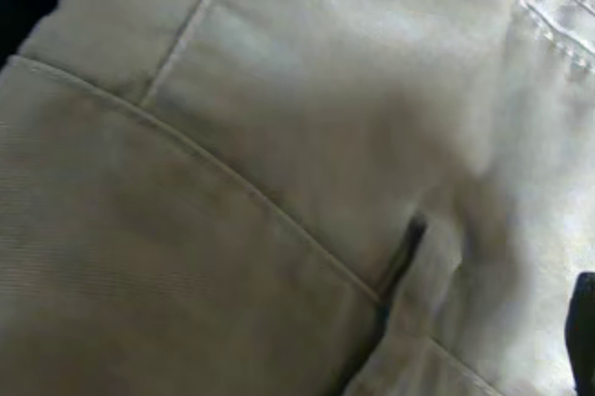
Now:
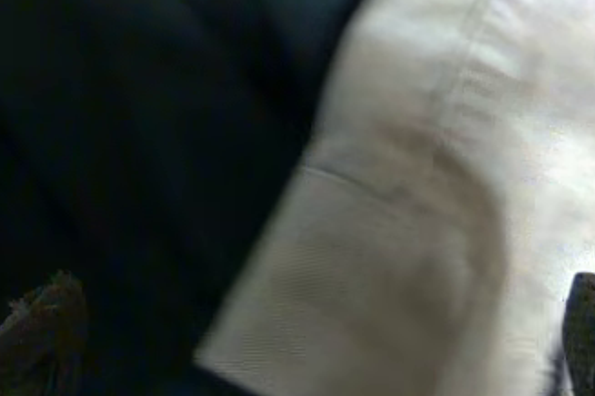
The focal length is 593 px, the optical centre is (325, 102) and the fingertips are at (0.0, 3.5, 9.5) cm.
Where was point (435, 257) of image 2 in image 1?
[190, 164]
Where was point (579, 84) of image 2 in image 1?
out of view
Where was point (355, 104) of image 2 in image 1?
out of view
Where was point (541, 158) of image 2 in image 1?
[361, 40]
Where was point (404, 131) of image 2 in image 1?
[162, 3]
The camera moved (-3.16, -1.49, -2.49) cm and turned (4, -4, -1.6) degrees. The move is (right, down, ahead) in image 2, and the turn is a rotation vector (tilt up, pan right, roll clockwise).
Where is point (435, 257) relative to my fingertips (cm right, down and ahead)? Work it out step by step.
In image 1: (190, 164)
Lens distortion: small
With the camera's turn undone = (190, 164) rotated by (-4, 4, 1.6) degrees = (230, 202)
Disparity in x = 230 − 435 = -205 px
Pixels from centre = 230 − 325 = -95 px
Depth = (focal length × move right − pixels from centre × move ahead) ÷ disparity = (593 × (-3.16) − (-95) × (-2.49)) ÷ (-205) = (-1873.88 − 236.55) ÷ (-205) = -2110.43 ÷ (-205) = 10.3 cm
Right of the camera = (x − centre x) × depth ÷ focal length = (435 − 325) × 10.3 ÷ 593 = 1.9 cm
Down from the camera = (y − centre y) × depth ÷ focal length = (257 − 102) × 10.3 ÷ 593 = 2.7 cm
Offset = (right, down, depth) − fingertips = (1.9, 2.7, 10.3) − (0.0, 3.5, 9.5) = (1.9, -0.8, 0.8) cm
Between the fingers? maybe
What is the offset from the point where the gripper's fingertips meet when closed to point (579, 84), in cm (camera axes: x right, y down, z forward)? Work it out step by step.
In image 1: out of view, so can't triangulate
Depth by eye ≈ 13.7 cm
Right of the camera = (x − centre x) × depth ÷ focal length = (579 − 325) × 13.7 ÷ 593 = 5.9 cm
Down from the camera = (y − centre y) × depth ÷ focal length = (84 − 102) × 13.7 ÷ 593 = -0.4 cm
Offset = (right, down, depth) − fingertips = (5.9, -0.4, 13.7) − (0.0, 3.5, 9.5) = (5.9, -3.9, 4.2) cm
Between the fingers? no
